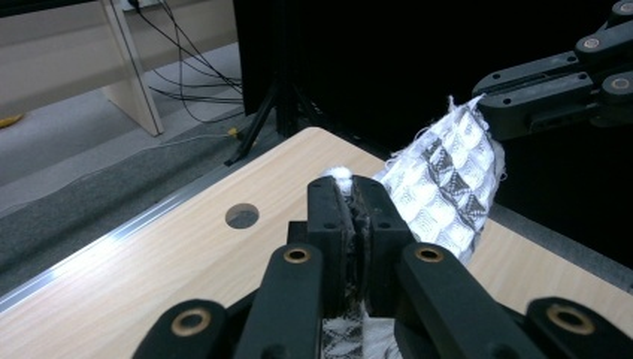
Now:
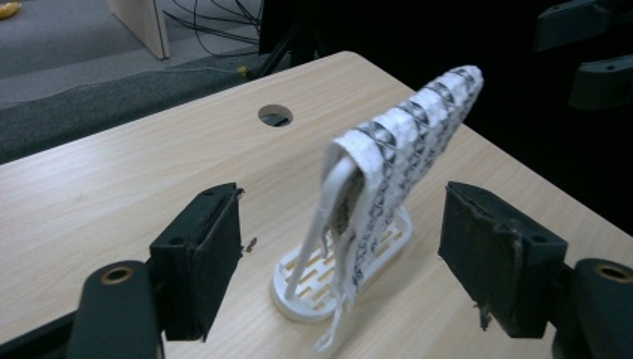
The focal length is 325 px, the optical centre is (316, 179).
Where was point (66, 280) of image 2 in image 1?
out of view
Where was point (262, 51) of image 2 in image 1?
[247, 112]
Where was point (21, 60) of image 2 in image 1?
[29, 161]
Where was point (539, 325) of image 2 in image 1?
on the gripper
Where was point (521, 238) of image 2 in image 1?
on the gripper
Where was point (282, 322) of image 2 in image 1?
out of view
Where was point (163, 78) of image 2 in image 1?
[159, 154]
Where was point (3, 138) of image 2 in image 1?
[15, 241]
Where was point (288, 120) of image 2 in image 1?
[256, 216]
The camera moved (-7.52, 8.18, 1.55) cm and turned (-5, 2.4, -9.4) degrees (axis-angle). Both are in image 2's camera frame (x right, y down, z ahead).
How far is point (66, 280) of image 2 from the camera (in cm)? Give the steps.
In image 1: out of view, so can't triangulate
Depth ~ 27.2 cm
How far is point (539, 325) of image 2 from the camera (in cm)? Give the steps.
In image 1: it moves with the camera, so can't triangulate
Depth ~ 6.9 cm
